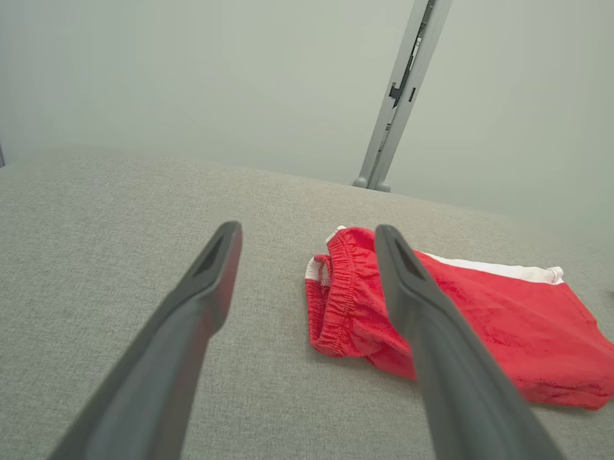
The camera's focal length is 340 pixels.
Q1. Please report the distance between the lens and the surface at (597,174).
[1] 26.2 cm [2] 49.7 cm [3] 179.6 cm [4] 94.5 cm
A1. 4

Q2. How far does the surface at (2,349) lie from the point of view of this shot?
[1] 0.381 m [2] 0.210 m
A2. 2

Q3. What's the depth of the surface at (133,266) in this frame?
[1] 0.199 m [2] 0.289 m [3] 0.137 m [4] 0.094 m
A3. 2

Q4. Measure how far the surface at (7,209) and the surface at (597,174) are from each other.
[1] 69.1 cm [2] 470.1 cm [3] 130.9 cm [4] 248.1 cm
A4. 3

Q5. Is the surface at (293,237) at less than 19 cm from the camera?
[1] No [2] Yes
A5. 1

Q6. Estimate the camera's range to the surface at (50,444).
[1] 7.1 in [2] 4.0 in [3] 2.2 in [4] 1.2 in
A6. 1

